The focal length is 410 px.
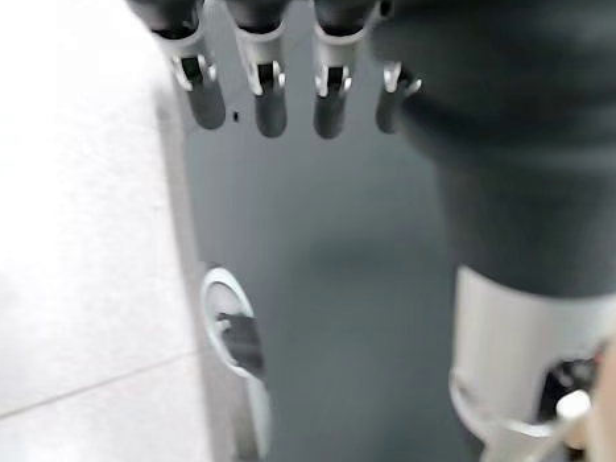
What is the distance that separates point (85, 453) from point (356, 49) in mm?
523

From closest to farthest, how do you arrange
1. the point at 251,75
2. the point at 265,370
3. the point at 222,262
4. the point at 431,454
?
the point at 251,75, the point at 431,454, the point at 265,370, the point at 222,262

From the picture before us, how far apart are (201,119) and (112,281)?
415 millimetres

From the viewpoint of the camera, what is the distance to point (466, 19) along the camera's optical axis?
5.1 cm

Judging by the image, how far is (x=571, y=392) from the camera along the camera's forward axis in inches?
2.80

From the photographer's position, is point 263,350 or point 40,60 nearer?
point 263,350

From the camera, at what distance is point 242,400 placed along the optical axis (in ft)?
1.902

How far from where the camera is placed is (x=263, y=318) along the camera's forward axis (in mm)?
412

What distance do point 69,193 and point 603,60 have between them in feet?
1.886

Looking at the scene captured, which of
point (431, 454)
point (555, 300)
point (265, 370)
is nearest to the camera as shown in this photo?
point (555, 300)

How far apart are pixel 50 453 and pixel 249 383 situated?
0.236m

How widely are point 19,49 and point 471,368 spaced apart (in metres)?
0.637

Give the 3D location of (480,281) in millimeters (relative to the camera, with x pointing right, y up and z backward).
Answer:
(29, -9, -69)

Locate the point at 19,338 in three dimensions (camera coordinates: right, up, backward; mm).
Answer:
(-316, -119, -457)

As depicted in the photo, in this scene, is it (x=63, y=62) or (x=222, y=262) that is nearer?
(x=222, y=262)

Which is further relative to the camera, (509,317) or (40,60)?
(40,60)

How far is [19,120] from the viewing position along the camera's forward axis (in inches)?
20.09

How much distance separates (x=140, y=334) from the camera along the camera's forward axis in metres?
0.527

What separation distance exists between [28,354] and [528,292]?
537mm

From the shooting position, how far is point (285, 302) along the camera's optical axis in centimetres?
37.8

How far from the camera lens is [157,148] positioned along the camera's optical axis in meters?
0.601

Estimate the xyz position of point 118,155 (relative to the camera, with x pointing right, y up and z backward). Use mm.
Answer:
(-250, 98, -565)

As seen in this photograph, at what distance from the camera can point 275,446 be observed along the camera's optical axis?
408 mm
